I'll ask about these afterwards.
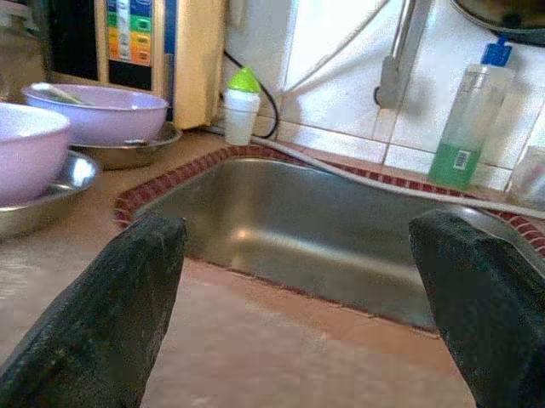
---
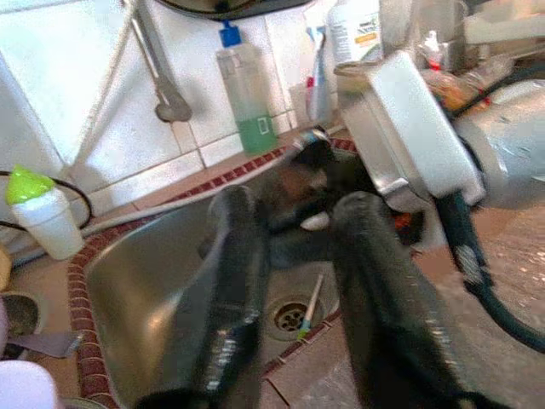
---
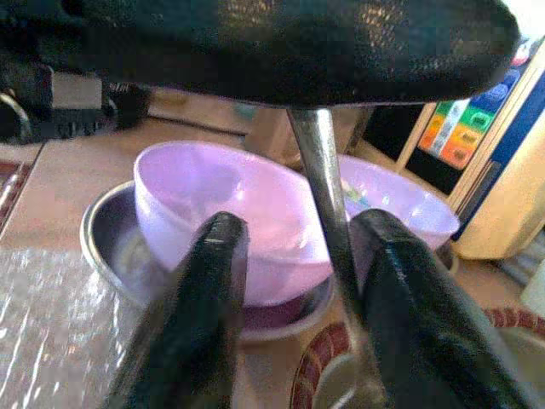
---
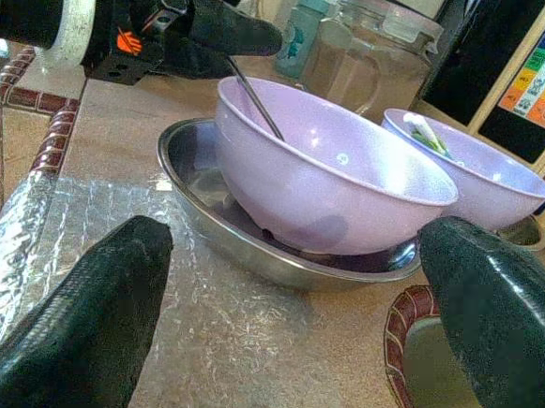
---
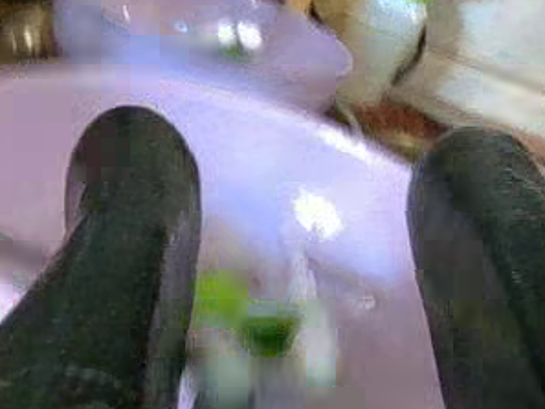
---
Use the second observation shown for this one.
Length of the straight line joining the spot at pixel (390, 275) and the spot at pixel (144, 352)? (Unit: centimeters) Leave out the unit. 42.4
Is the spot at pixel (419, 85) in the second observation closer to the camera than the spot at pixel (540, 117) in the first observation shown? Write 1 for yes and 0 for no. 1
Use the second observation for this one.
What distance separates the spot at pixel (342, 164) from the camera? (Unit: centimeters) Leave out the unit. 17.3
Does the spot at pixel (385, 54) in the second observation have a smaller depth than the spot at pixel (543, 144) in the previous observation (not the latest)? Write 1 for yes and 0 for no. 0
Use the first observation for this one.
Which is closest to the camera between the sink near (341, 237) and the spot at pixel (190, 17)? spot at pixel (190, 17)
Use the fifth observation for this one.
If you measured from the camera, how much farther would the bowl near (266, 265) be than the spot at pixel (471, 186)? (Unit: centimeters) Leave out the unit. 14.0
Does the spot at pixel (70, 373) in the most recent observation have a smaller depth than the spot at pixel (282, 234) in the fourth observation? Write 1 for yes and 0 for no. 1
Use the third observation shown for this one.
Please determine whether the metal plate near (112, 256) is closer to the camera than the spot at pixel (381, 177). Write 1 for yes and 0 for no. 1
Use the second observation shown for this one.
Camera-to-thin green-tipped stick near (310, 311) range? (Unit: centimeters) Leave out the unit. 45.4
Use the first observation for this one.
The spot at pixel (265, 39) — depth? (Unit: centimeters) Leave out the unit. 55.8
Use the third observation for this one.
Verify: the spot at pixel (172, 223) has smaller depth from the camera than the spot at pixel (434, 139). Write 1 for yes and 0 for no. 1
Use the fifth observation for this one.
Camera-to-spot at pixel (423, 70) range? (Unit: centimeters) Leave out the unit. 59.4
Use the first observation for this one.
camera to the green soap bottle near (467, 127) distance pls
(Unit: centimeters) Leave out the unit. 47.3
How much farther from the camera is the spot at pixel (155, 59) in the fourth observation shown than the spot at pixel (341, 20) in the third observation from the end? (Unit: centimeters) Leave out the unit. 11.8
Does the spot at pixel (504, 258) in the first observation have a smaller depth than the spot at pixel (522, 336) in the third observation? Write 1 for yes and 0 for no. 1
